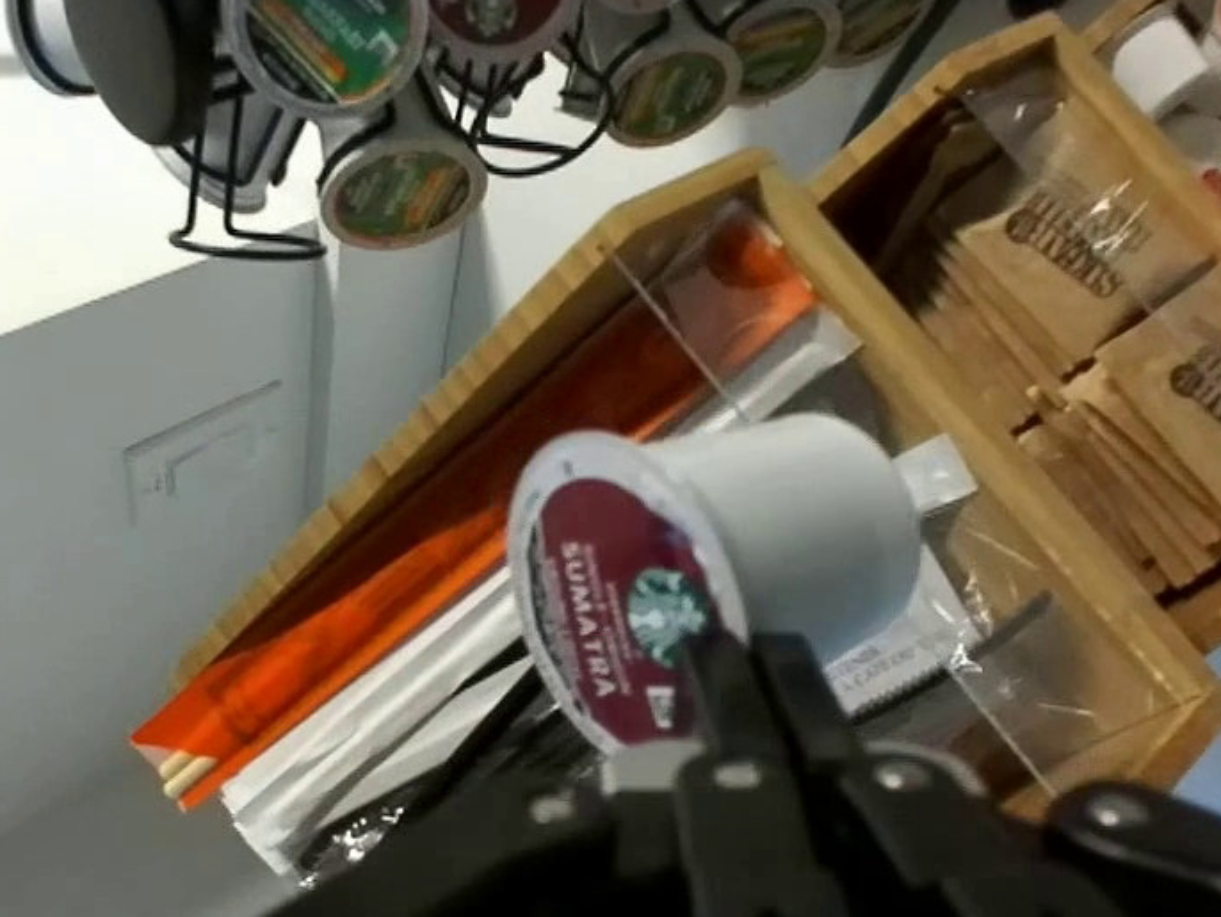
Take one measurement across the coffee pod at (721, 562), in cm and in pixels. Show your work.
True size ≈ 6.3 cm
Edges: (519, 609), (918, 517)
Size in pixels = √((918 − 519)² + (609 − 517)²) = 409 px
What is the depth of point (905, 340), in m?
0.300
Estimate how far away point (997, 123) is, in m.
0.377
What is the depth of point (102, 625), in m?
0.899
